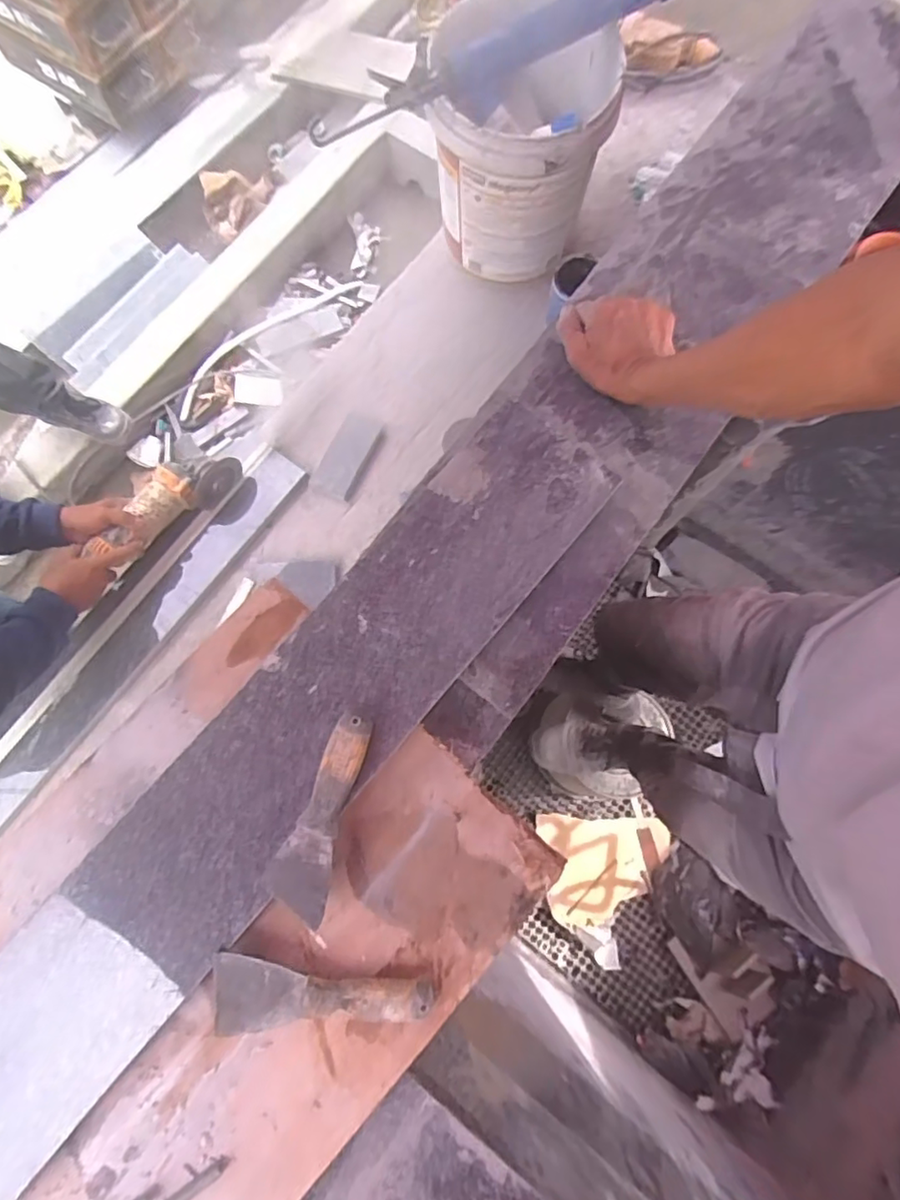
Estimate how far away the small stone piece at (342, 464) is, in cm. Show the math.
Edges: (371, 418), (325, 497)
True span across the line of sight ~ 17.0 cm
Apparent span = sqrt((371 - 325)**2 + (497 - 418)**2) = 91 px
Focal length ~ 580 px
Distance from the camera = focal length * true span / apparent span = 580 * 17.0 / 91 = 108.4 cm
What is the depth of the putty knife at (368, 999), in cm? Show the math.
Edges: (214, 994), (434, 994)
True span across the line of sight ~ 18.0 cm
Apparent span = 434 - 214 = 220 px
Distance from the camera = focal length * true span / apparent span = 580 * 18.0 / 220 = 47.5 cm
